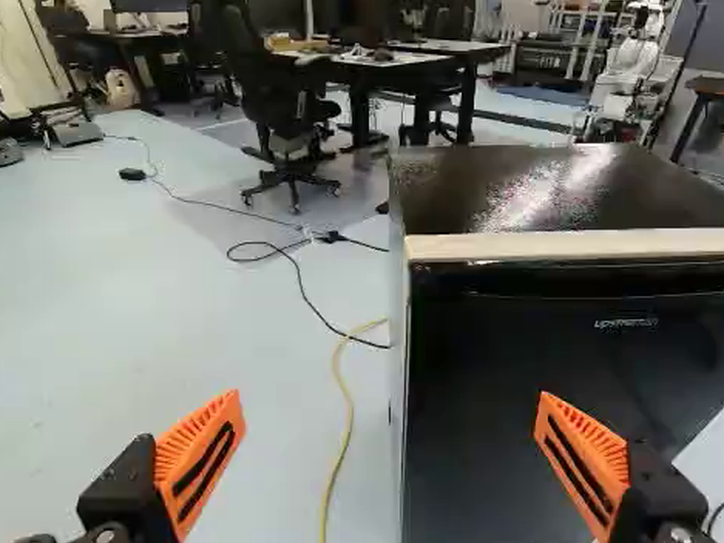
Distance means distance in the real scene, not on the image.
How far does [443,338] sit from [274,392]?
961 millimetres

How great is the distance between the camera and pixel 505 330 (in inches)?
15.12

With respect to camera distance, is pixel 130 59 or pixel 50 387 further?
pixel 130 59

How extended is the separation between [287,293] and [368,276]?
378mm

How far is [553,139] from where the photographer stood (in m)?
3.792

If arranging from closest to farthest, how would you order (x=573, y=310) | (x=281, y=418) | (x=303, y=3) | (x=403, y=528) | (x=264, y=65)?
(x=573, y=310), (x=403, y=528), (x=281, y=418), (x=264, y=65), (x=303, y=3)

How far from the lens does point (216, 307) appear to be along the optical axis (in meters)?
1.613

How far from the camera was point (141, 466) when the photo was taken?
12.3 centimetres

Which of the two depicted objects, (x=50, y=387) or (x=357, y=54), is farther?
(x=357, y=54)

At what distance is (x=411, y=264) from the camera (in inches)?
14.77

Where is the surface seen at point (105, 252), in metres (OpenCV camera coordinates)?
(-1.341, -0.087, 2.071)

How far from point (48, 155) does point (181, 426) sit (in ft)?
14.777

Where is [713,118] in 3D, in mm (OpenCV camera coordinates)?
(2561, -1122, 2613)

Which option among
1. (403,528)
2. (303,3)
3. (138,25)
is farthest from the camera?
(138,25)

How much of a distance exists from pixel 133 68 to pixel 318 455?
5407mm

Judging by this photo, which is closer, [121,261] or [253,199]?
[121,261]

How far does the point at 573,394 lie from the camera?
1.450 feet

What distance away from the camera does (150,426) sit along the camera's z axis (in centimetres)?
113.4

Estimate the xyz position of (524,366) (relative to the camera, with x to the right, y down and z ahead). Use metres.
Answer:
(0.194, 0.113, 0.413)

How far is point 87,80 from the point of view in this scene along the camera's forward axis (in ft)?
17.194

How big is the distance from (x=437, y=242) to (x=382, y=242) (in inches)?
65.01

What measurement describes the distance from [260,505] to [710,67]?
3.729 metres

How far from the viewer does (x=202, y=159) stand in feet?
10.873
